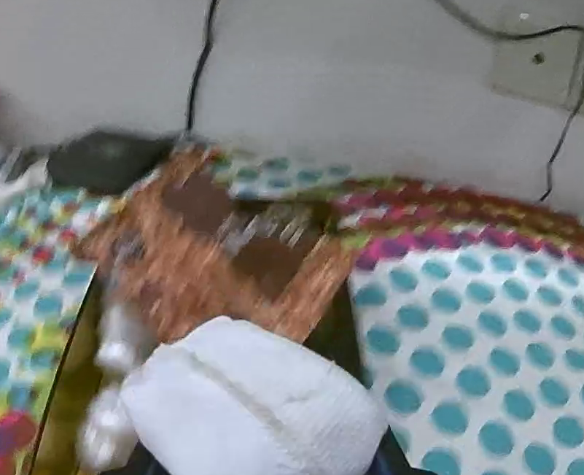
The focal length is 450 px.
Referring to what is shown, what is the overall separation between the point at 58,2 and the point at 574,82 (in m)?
0.548

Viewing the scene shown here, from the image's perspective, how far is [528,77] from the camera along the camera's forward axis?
0.378 m

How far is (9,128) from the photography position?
0.521 meters

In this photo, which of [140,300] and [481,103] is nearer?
[140,300]

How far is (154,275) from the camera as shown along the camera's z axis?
0.747 feet

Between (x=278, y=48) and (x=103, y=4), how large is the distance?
0.650 feet

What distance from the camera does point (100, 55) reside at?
450mm

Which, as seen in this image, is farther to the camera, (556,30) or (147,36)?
(147,36)

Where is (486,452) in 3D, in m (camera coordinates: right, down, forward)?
(0.119, 0.123, 0.227)

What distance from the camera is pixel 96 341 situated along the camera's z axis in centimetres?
23.9

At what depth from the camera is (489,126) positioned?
0.423 meters

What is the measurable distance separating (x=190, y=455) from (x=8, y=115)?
1.984ft

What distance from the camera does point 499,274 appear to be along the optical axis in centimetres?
35.4

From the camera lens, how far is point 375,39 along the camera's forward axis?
1.304ft

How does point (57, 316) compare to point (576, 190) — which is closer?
point (57, 316)

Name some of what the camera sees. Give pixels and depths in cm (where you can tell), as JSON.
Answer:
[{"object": "open container", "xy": [62, 392], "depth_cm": 19.6}, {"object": "white rolled cloth", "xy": [251, 427]}]

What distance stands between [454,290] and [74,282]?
30.3cm

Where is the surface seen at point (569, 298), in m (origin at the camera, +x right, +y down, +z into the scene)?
(0.243, 0.043, 0.334)
